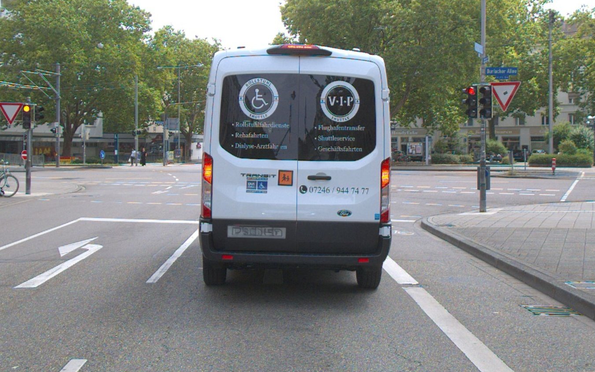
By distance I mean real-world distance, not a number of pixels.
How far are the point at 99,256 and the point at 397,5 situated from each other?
49.6 m

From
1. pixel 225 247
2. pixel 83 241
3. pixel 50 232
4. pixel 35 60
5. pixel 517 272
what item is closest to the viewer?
pixel 225 247

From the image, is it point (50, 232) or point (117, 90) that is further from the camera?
point (117, 90)

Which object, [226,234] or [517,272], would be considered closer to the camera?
[226,234]

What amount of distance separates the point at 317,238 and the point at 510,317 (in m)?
1.95

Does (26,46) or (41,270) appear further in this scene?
(26,46)

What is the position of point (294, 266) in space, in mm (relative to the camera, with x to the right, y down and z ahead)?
(-34, 876, 8207)

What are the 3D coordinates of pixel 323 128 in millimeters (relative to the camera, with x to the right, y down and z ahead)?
(252, -539, 7009)

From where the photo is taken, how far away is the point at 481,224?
14000mm

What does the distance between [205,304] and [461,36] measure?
54420mm

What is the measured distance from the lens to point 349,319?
262 inches

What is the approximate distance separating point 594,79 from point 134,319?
79.5 meters

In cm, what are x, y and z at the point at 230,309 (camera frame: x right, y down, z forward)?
(-65, 114, 700)

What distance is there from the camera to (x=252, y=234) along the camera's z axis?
7.18 meters

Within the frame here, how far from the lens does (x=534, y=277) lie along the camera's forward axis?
28.4ft

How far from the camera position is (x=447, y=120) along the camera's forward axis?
73.2 meters

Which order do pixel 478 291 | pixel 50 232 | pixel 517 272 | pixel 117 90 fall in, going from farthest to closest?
pixel 117 90 > pixel 50 232 > pixel 517 272 > pixel 478 291

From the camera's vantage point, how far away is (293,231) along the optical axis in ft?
23.2

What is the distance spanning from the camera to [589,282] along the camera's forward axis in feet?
26.2

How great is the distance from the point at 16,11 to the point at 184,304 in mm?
79360

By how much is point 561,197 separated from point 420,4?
36.5m

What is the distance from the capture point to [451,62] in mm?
57237

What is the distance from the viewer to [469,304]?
7.34 metres
